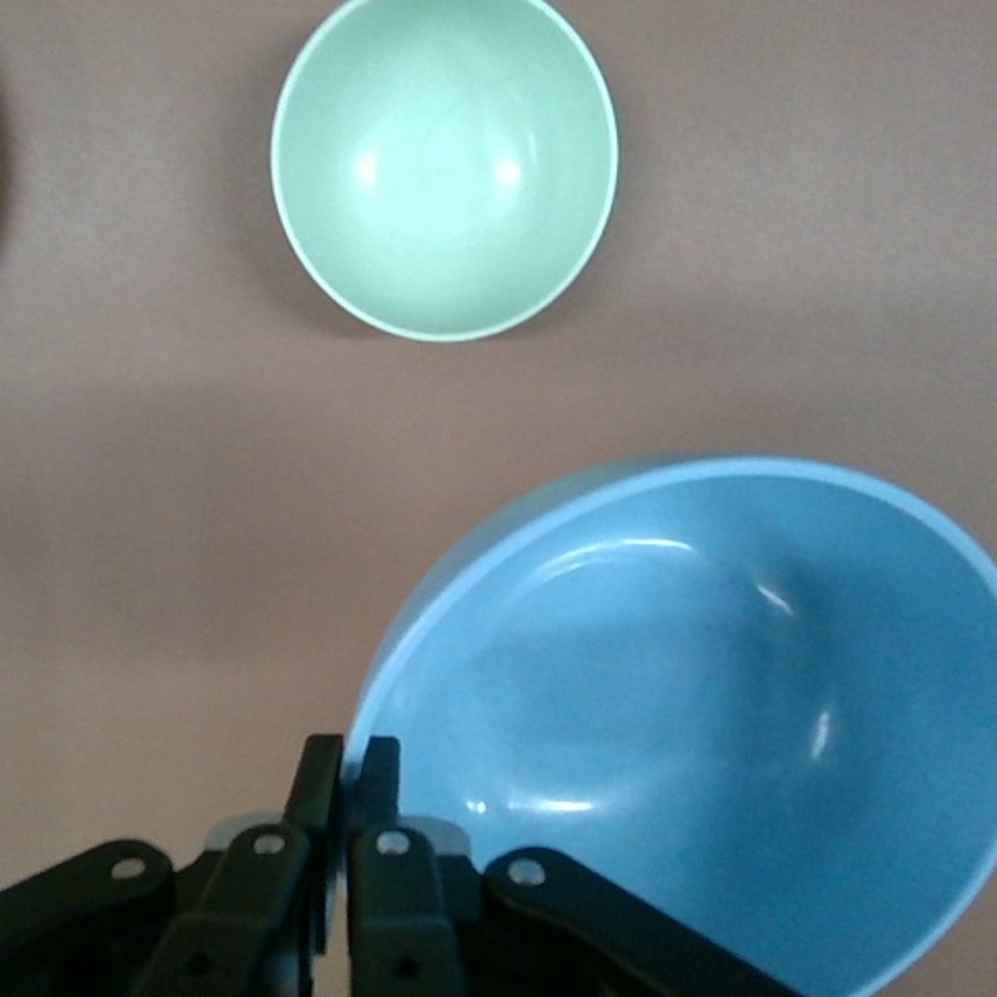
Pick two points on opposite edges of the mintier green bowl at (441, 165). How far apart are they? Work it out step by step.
Actual size ≈ 13.6 cm
Opposite edges: (271, 171), (617, 171)
Size in pixels = 617 - 271 = 346 px
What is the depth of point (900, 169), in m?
0.373
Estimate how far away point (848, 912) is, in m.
0.169
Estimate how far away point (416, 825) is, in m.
0.134
